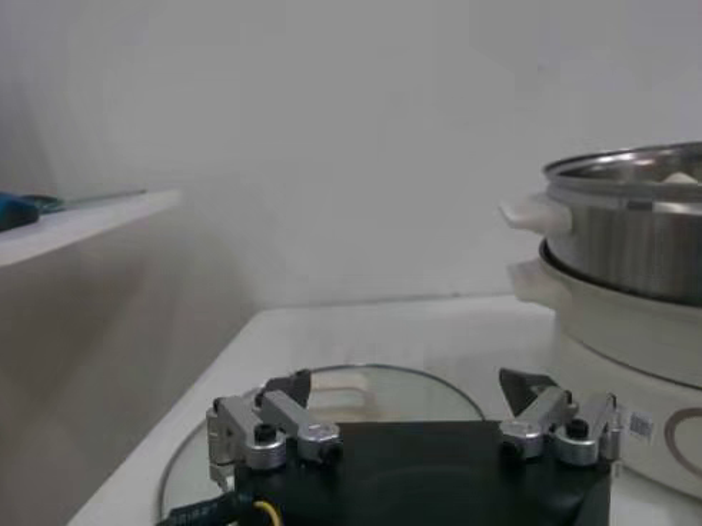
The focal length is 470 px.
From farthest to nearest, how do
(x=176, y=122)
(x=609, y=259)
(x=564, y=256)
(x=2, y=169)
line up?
(x=2, y=169) > (x=176, y=122) > (x=564, y=256) > (x=609, y=259)

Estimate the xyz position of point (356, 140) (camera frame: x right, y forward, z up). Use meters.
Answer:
(0.009, 0.689, 0.178)

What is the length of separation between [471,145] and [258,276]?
38.9 cm

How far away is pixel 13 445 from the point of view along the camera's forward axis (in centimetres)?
93.9

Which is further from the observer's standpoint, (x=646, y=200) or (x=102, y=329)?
(x=102, y=329)

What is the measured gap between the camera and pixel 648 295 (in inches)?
11.14

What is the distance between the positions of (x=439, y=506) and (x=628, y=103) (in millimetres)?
671

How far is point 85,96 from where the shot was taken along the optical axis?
72.8 centimetres

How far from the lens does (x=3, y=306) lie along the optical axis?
85.0 cm

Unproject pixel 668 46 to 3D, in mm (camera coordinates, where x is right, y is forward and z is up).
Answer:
(420, 591, 286)

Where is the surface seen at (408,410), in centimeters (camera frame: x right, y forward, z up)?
(5.5, 44.8, -14.2)

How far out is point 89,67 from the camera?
0.71 meters

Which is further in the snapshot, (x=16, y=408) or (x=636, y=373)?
(x=16, y=408)

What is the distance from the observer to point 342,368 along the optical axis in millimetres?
551

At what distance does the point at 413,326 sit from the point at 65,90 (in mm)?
625

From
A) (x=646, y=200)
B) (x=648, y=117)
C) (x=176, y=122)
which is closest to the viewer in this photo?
(x=646, y=200)

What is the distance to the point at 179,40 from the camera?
685 mm

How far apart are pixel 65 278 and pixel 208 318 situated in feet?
0.82

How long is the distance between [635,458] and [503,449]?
0.23 metres

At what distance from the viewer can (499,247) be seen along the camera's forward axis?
2.305 ft

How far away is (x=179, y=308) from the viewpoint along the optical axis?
80.7 cm

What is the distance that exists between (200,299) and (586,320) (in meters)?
0.63

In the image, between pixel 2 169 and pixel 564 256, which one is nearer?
pixel 564 256
